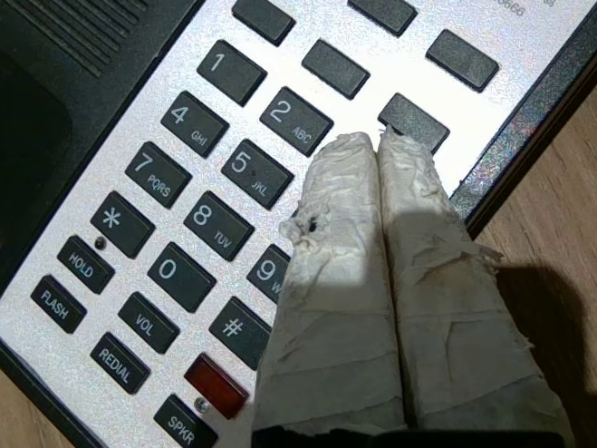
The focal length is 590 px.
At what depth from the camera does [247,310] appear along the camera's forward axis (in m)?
0.138

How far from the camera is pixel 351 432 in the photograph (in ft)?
0.226

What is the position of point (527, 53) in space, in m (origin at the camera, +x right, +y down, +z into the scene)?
(0.050, -0.037, 0.123)

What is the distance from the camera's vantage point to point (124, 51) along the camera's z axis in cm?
14.8

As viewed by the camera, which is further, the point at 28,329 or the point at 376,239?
the point at 28,329

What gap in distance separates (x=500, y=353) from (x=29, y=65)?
0.460 feet

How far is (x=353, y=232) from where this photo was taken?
8.9 centimetres

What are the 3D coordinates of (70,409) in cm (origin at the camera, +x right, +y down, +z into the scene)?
(-5.7, 4.6, 15.1)

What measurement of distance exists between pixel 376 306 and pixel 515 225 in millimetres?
102

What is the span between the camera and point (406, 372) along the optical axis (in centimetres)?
7.7

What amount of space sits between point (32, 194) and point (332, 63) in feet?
0.307

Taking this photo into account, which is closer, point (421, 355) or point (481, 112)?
point (421, 355)

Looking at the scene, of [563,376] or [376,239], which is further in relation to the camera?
[563,376]

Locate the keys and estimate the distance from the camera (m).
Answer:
(249,177), 0.138 m

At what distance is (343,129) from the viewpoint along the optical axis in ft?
0.436

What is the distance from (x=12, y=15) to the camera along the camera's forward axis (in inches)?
6.21

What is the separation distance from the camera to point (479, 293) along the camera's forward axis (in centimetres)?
8.2
